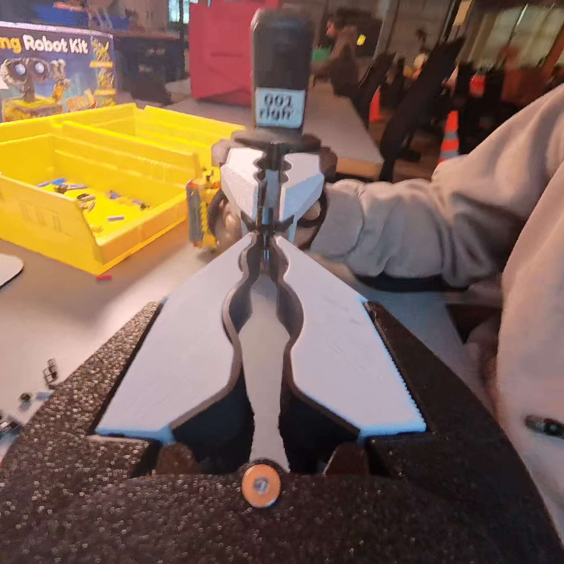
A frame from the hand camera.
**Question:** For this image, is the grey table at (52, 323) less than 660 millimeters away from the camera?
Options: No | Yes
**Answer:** Yes

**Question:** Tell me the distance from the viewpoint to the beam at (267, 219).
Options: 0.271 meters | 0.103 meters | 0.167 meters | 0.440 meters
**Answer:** 0.167 meters

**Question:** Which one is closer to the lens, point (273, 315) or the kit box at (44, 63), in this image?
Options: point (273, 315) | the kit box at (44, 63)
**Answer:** point (273, 315)

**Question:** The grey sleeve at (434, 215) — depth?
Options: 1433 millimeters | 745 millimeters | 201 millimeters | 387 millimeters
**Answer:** 387 millimeters

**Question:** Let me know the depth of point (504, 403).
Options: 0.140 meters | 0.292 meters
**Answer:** 0.292 meters

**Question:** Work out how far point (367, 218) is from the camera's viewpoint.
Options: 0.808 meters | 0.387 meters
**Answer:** 0.387 meters

